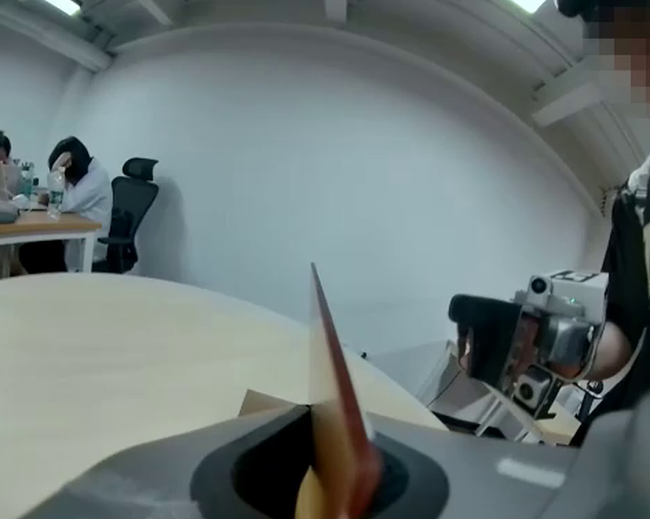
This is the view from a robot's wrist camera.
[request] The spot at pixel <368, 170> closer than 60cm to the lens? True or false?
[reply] False.
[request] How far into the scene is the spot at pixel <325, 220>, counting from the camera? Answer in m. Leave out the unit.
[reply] 1.369
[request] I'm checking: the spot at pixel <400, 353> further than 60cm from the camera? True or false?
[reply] True.
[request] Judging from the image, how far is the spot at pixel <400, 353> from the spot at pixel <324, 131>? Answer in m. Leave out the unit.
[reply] 1.629
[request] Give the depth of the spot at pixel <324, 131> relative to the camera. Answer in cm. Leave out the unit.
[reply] 133.1
